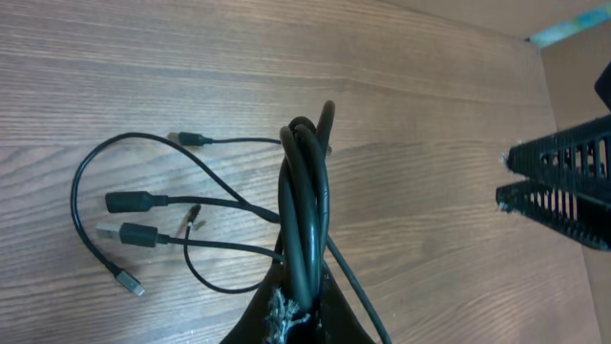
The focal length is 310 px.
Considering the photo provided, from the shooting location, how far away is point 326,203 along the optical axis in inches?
3.33

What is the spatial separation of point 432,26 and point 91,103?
0.596 metres

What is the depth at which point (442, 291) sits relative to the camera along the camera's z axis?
51.2cm

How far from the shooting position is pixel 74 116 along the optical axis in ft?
1.012

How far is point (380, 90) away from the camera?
51.3 cm

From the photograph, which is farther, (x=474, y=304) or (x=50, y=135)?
(x=474, y=304)

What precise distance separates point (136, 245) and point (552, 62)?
3.310 ft

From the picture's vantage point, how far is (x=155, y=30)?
358 millimetres

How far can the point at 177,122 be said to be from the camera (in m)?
0.354

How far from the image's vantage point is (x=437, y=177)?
0.547 m

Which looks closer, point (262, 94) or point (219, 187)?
point (219, 187)

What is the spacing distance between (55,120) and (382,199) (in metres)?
0.415

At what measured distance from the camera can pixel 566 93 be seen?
0.773 metres

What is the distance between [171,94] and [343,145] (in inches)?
9.45

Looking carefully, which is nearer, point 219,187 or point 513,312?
point 219,187

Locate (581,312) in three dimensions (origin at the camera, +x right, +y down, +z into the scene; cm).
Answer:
(63.6, 32.4, 71.1)

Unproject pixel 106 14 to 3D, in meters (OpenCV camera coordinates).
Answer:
(-0.219, -0.173, 0.336)

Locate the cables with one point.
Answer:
(304,191)
